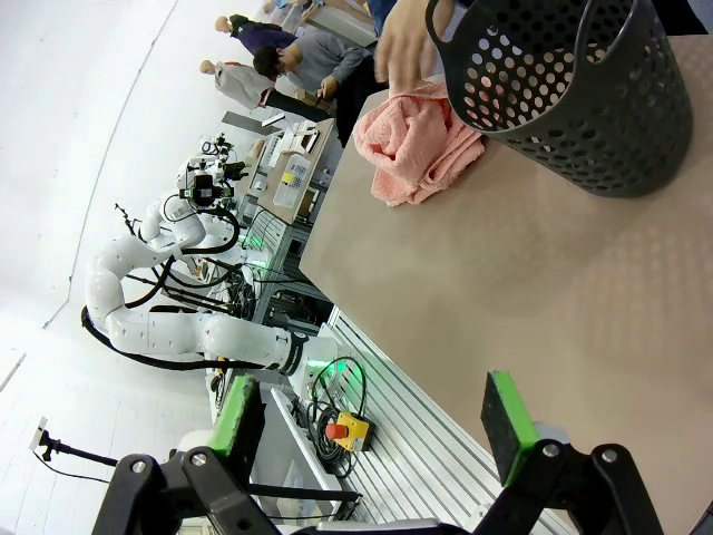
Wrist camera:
**Check whether the distance from the camera to the surface at (x=80, y=172) exceeds 620 cm.**
No

**Please tell me the depth of the surface at (x=179, y=341) as seen from the camera. Reply in plain English.**
From the look of it, the surface at (x=179, y=341) is 92.6 cm from the camera.

**If I drew a straight line from the surface at (x=622, y=130) to the surface at (x=179, y=341), how long would it be? Reply in plain English.**
In the real scene, the surface at (x=622, y=130) and the surface at (x=179, y=341) are separated by 97.2 cm, point to point.

**Range to the surface at (x=378, y=100)? Reply in plain English.**
Relative to the camera, the surface at (x=378, y=100) sits at a depth of 111.2 cm.

